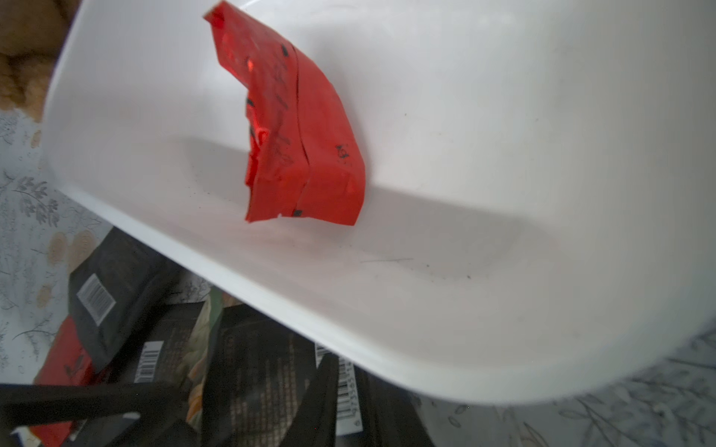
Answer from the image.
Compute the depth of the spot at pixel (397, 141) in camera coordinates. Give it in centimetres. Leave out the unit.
12.4
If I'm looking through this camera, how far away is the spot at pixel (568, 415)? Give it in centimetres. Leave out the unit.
9.0
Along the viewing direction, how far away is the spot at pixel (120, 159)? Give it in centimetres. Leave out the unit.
14.0
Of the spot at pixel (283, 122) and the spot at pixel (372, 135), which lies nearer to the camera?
spot at pixel (283, 122)
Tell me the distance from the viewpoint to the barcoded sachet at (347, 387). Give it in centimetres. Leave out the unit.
10.6
